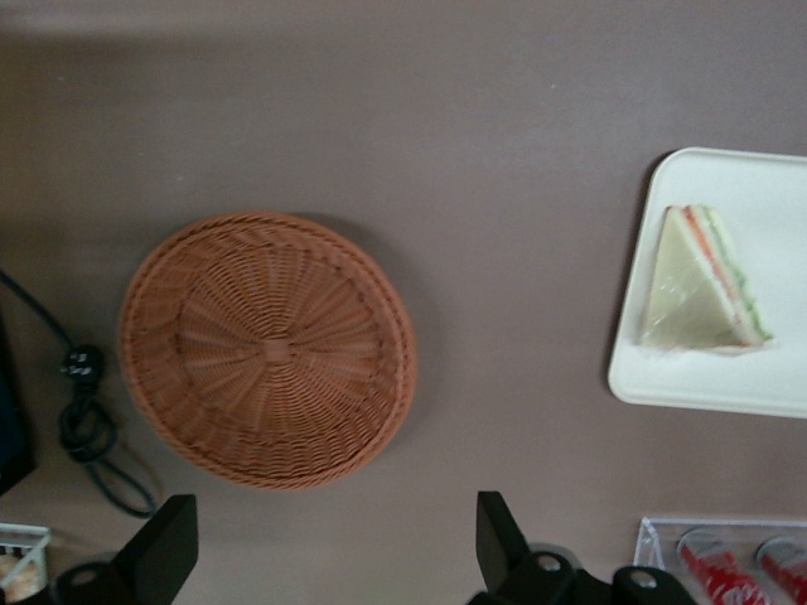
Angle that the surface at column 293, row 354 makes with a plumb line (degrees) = 89
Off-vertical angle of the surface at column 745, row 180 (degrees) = 89
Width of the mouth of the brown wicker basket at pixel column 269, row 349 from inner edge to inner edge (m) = 0.27
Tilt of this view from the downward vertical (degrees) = 16
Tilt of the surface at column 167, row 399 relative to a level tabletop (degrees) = 55
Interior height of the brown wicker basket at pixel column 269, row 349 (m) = 0.04
